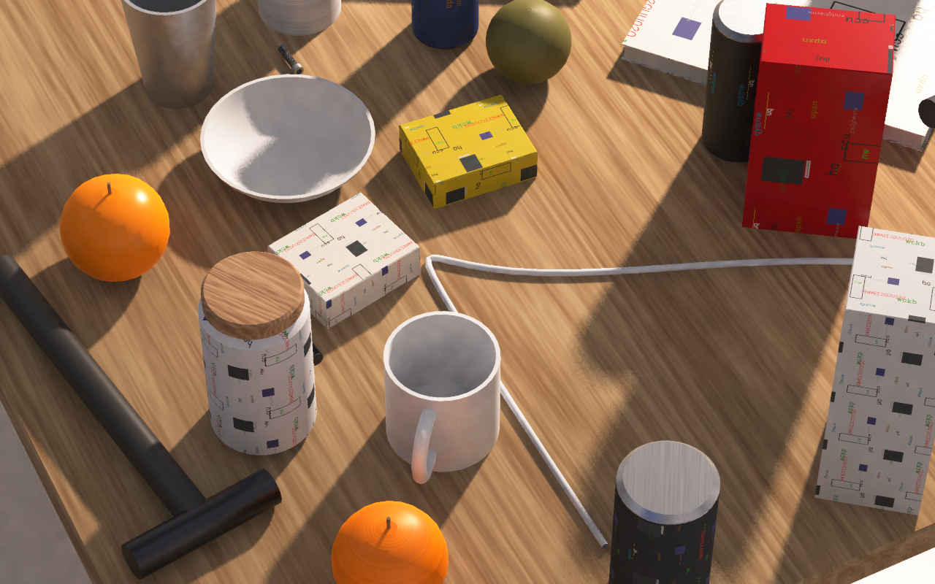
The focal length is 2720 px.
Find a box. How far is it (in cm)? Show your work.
Pixel: (467, 151)
Edge pixels: (410, 169), (524, 133)
Span in pixels = √((524 - 410)² + (169 - 133)²) = 120 px
True span ≈ 9.0 cm
Distance = focal length × true span / span in pixels = 2720 × 9.0 / 120 = 204.0 cm
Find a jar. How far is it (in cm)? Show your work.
Pixel: (258, 352)
Edge pixels: (203, 357), (312, 349)
Span in pixels = √((312 - 203)² + (357 - 349)²) = 109 px
True span ≈ 7.3 cm
Distance = focal length × true span / span in pixels = 2720 × 7.3 / 109 = 182.2 cm
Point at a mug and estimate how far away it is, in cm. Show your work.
Pixel: (442, 371)
Edge pixels: (441, 311), (441, 471)
Span in pixels = 471 - 311 = 160 px
True span ≈ 11.0 cm
Distance = focal length × true span / span in pixels = 2720 × 11.0 / 160 = 187.0 cm
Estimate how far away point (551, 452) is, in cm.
188.9
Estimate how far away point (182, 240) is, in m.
2.02
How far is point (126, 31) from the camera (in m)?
2.17
